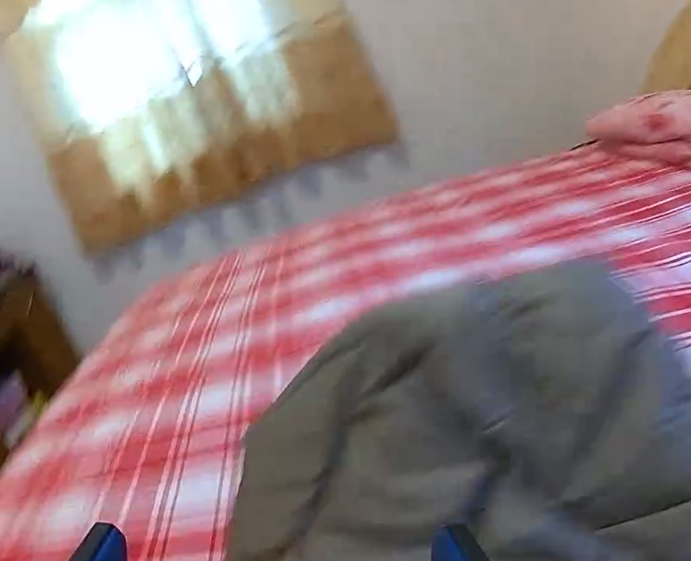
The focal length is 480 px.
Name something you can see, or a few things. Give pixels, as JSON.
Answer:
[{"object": "grey garment", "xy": [547, 487]}]

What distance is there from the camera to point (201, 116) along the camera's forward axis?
1.896m

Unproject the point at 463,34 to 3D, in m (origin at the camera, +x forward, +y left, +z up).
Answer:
(1.909, -0.542, 1.113)

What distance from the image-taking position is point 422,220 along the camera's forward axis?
3.270 ft

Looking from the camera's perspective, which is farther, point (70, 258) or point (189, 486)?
point (70, 258)

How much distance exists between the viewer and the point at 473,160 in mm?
2084

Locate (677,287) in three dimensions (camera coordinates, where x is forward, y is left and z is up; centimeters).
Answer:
(46.6, -38.3, 1.9)

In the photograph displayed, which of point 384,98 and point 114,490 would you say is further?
point 384,98

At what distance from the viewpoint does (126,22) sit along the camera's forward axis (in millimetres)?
1741

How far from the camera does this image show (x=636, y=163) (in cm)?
98.6

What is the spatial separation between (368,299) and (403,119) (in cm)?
154.8

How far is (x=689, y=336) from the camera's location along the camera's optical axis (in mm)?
382

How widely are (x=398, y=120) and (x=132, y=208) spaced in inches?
47.23

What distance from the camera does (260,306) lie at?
79.2 cm

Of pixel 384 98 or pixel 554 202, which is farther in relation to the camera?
pixel 384 98

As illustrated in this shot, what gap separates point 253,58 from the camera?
185.7 centimetres

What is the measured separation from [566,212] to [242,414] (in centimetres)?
64.6

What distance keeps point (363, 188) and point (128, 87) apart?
3.617 ft
